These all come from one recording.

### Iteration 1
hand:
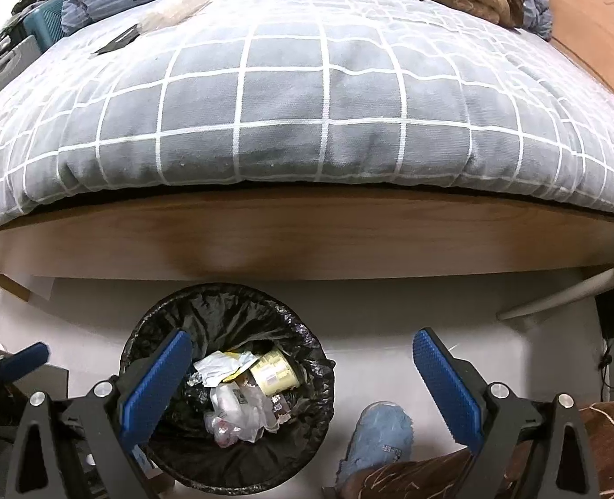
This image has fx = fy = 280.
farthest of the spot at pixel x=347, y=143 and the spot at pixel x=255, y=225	the spot at pixel x=255, y=225

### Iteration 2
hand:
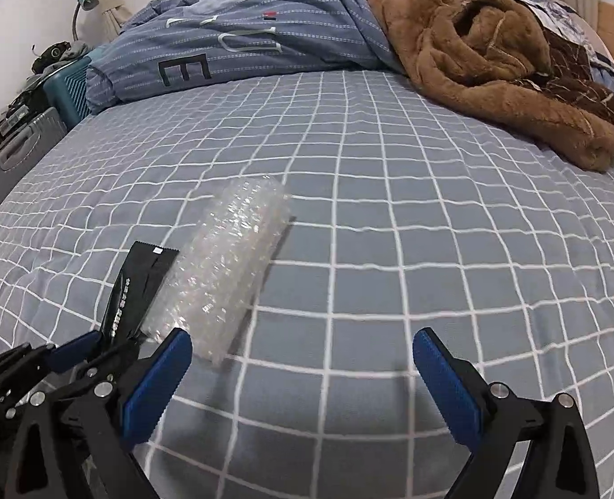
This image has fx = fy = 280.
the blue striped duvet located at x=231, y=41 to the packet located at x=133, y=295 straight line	0.653m
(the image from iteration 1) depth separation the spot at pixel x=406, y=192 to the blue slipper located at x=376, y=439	0.216m
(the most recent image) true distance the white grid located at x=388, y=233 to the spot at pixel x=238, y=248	0.115m
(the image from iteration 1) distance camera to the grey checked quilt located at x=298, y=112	0.140m
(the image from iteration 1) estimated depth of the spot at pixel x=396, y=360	0.536m
